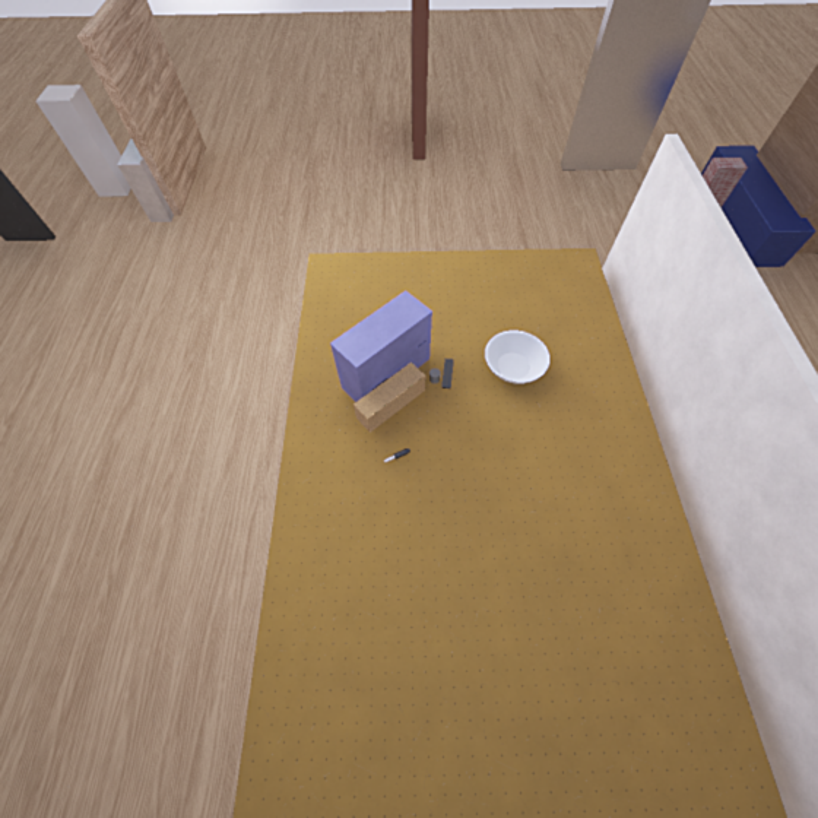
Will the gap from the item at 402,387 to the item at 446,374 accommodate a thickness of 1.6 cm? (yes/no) yes
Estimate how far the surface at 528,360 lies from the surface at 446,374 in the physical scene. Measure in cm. 16.1
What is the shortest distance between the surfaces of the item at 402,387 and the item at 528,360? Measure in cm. 11.9
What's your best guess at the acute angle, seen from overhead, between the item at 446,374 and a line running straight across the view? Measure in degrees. 82
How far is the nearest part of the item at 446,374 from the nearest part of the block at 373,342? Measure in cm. 2.9
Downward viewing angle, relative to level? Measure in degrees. 60
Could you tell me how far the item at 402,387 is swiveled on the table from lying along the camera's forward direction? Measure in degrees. 49
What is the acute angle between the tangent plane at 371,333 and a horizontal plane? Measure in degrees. 0
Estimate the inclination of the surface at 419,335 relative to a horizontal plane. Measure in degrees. 90
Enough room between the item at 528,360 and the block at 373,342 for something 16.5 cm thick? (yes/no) no
